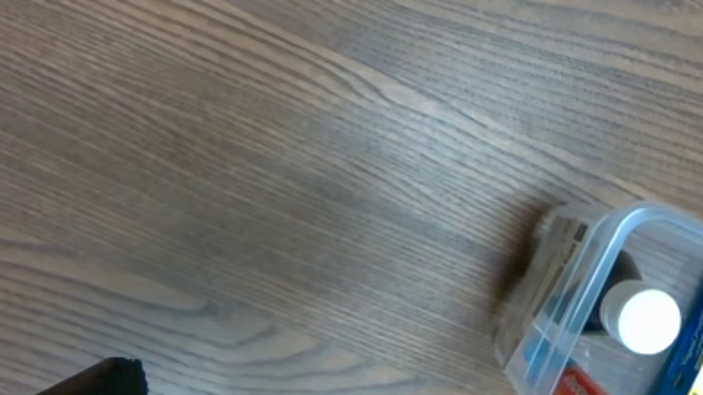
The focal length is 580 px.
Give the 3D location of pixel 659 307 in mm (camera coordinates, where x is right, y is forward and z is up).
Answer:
(135, 243, -49)

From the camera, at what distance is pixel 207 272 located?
0.347 metres

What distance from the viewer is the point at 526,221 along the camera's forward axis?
352 mm

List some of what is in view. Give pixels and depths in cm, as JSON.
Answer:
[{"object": "container", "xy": [565, 284], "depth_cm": 29.2}]

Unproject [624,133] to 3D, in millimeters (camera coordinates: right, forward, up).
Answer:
(172, 349, 40)

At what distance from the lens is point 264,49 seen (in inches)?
13.18

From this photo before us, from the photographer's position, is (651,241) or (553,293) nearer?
(553,293)

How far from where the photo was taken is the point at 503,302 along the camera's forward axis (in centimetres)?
35.7

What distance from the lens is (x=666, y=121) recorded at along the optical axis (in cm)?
34.9

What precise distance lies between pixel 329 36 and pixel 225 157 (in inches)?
3.55

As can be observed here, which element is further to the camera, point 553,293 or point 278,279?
point 278,279

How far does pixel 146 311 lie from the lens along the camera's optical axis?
0.348 m

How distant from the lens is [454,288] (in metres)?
0.355

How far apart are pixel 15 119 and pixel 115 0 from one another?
0.083 meters

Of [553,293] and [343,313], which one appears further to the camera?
[343,313]

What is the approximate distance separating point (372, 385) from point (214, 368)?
93 millimetres

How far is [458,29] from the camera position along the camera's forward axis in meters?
0.338

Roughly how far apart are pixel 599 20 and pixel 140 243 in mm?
301
